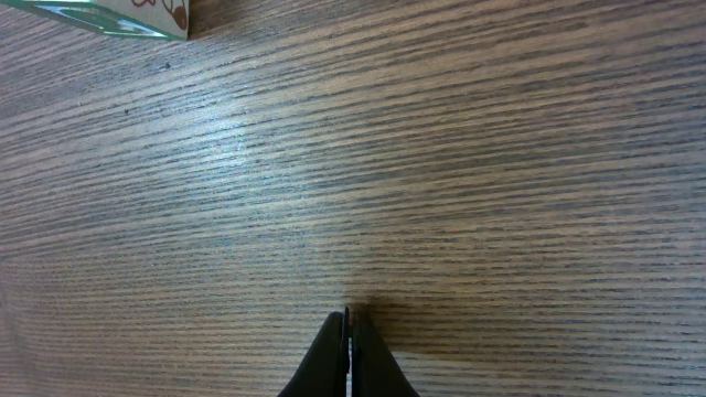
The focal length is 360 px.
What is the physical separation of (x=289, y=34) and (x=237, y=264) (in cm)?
6.6

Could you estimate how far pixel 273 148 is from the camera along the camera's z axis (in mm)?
98

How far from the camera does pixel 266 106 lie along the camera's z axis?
97 mm

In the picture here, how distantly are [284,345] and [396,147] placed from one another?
6.8 centimetres

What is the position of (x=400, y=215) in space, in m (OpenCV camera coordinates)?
(0.013, 0.005, 0.092)

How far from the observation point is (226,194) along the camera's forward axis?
0.105m

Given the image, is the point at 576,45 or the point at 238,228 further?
the point at 238,228

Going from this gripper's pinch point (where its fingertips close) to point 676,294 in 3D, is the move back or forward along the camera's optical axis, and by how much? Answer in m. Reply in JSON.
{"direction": "back", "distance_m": 0.017}

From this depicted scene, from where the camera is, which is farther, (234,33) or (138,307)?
(138,307)

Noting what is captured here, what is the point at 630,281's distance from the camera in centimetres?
8.0

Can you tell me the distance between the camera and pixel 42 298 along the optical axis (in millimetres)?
134

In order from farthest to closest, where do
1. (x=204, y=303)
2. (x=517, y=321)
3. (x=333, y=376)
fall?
1. (x=204, y=303)
2. (x=517, y=321)
3. (x=333, y=376)

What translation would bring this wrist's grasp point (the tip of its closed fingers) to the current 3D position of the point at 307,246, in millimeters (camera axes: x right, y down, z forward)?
(-12, -21, 5)

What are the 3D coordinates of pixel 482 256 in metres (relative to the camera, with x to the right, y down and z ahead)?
(0.033, 0.014, 0.088)

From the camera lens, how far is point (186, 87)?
10.2 cm

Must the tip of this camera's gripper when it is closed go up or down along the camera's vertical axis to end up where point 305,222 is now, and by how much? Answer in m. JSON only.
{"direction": "up", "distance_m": 0.028}

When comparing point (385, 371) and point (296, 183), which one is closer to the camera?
point (385, 371)

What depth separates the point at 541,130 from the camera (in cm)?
8.0

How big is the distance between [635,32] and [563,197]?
0.036 metres

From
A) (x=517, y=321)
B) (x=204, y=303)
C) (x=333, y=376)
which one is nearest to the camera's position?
(x=333, y=376)

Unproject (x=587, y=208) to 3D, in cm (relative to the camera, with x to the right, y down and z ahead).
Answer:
(5.3, 0.3, 8.0)

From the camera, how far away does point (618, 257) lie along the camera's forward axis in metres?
0.080

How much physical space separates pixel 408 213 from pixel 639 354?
62 millimetres

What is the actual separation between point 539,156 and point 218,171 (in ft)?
0.277

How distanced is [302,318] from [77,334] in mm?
93

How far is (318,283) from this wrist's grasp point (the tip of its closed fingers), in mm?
15

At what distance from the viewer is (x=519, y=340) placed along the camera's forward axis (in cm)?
8.8
